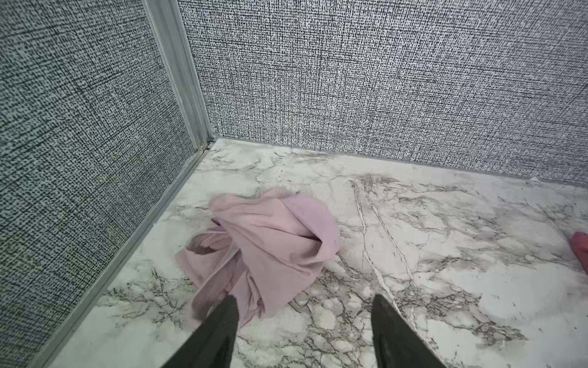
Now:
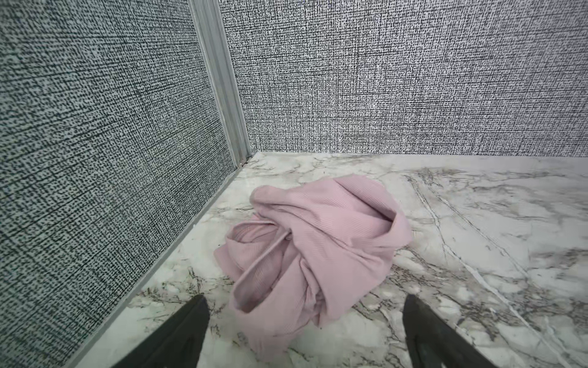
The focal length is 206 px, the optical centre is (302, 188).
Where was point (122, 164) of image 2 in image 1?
[70, 169]
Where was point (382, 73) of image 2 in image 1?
[342, 79]
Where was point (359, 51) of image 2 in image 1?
[322, 54]
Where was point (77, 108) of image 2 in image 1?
[11, 119]
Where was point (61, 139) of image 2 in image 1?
[0, 156]
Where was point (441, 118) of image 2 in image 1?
[389, 126]
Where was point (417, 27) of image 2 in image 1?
[376, 42]
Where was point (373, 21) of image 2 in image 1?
[337, 27]
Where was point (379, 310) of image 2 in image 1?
[307, 305]
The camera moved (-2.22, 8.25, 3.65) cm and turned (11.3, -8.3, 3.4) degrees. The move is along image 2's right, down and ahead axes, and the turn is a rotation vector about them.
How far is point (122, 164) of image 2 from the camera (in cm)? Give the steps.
Same point in image 1: (70, 169)
Lens distortion: small
Corrected for the turn = (70, 169) rotated by (-11.3, 8.3, -3.4) degrees = (128, 221)
Shift in y = 221 - 164 = 57 px
Pixels from centre = 221 - 188 = 33 px
Depth = (focal length · move down - pixels from centre · move ahead) / shift = (206 · 8.25 - 33 · 3.65) / 57 = (1699.5 - 120.45) / 57 = 1579.05 / 57 = 27.7 cm
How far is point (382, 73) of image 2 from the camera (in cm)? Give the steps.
Same point in image 1: (342, 79)
Lens distortion: small, but non-square pixels can throw off triangulation
Depth ≈ 41.2 cm
